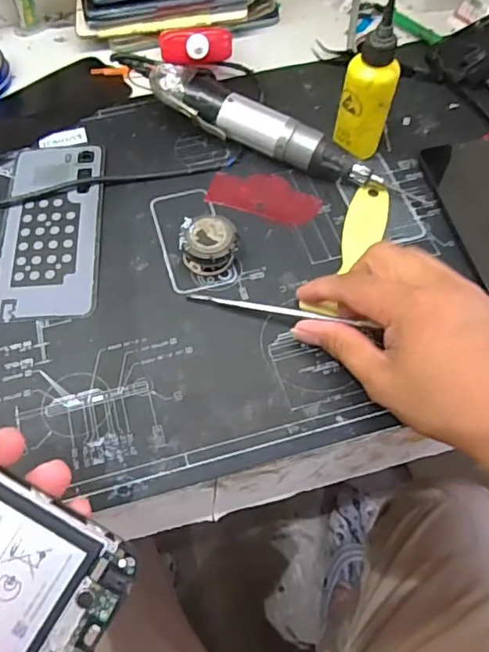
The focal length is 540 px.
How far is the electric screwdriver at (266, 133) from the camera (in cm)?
42.4
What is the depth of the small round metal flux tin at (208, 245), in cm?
38.3
